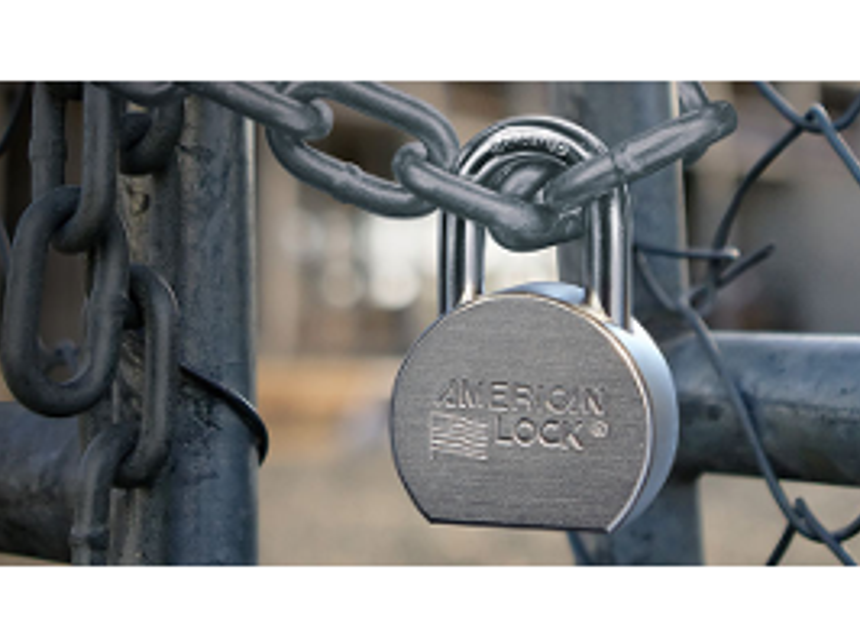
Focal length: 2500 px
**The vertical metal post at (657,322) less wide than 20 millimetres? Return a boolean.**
false

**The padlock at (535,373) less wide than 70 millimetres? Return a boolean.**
true

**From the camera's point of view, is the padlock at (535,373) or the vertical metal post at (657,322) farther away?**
vertical metal post

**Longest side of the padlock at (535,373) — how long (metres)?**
0.083

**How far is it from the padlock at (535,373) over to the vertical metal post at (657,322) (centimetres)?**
19.2

